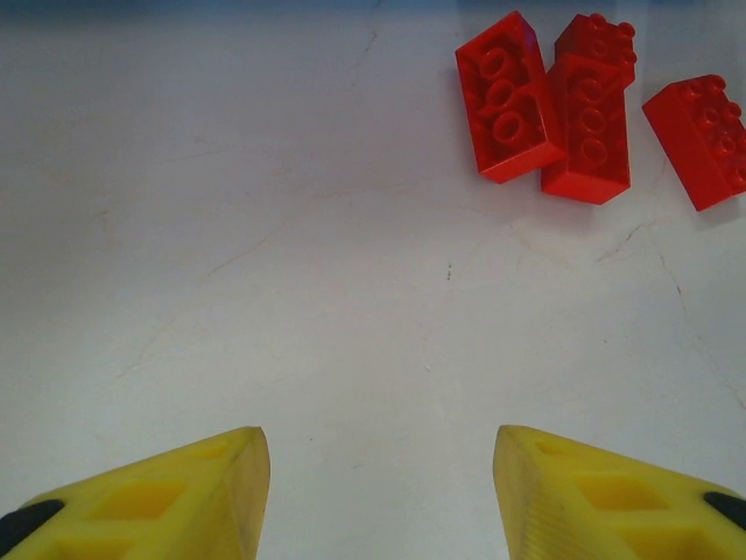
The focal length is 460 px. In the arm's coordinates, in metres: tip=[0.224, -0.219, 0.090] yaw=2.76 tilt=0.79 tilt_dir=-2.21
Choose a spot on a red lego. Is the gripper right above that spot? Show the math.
Red lego: pixel (516, 137)
Spot straight below the gripper: (327, 440)
Offset right in the image: about 0.071 m
Offset up in the image: about 0.117 m
Image right, in the arm's axes = (cos(yaw), sin(yaw)) = (cos(2.76), sin(2.76)) = (-0.928, 0.372)
Image up, in the arm's axes = (-sin(yaw), cos(yaw)) = (-0.372, -0.928)
Move = offset right * image right + offset up * image up = 0.071 * (-0.928, 0.372) + 0.117 * (-0.372, -0.928) = (-0.109, -0.082) m
New position = tip + move = (0.224, -0.219) + (-0.109, -0.082) = (0.115, -0.301) m
Distance to move = sqrt((-0.109)^2 + (-0.082)^2) = 0.136 m
Lined up (within 0.02 m)? 0.136 >= 0.02, so no
